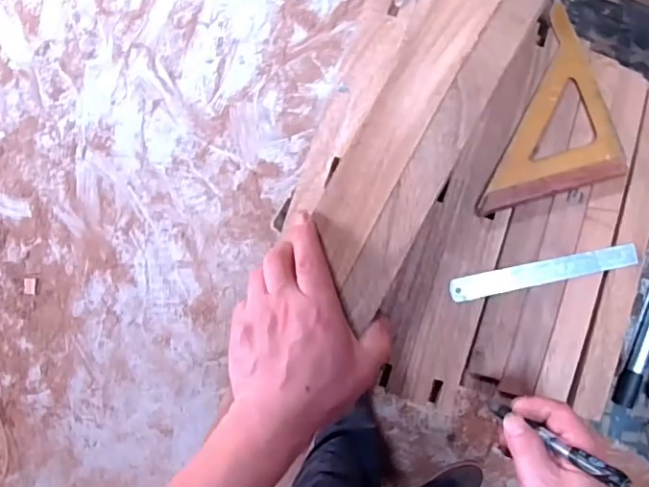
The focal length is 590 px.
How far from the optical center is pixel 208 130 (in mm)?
1322

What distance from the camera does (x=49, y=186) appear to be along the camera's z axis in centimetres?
135.8

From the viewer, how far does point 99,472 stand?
1.29 meters

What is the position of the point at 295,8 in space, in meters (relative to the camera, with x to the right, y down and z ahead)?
(-0.086, -0.556, 1.326)

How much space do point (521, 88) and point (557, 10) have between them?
92mm

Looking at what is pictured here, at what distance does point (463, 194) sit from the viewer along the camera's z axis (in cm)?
49.4

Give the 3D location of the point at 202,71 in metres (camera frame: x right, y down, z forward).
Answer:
(-0.293, -0.404, 1.329)

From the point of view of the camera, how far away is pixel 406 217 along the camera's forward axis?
0.43 m

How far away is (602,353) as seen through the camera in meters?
0.47

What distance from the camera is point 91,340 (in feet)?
4.31

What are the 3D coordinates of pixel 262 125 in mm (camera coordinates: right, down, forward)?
(-143, -264, 1309)

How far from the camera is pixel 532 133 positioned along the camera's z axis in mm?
486

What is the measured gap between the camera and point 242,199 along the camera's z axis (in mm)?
1301
